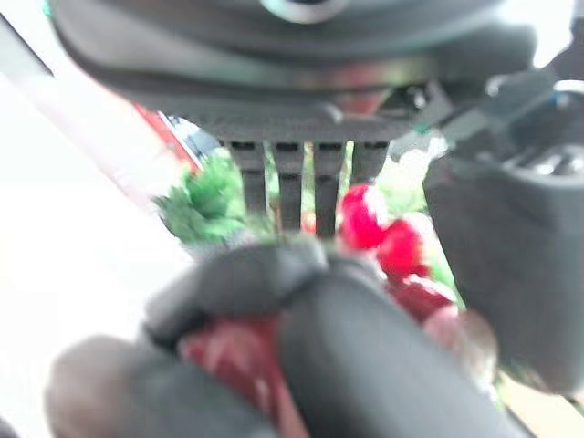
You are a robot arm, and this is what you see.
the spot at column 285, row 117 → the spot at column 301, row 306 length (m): 0.043
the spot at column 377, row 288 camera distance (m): 0.072
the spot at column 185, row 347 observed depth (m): 0.077
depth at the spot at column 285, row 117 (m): 0.063
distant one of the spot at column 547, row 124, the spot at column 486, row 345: spot at column 486, row 345
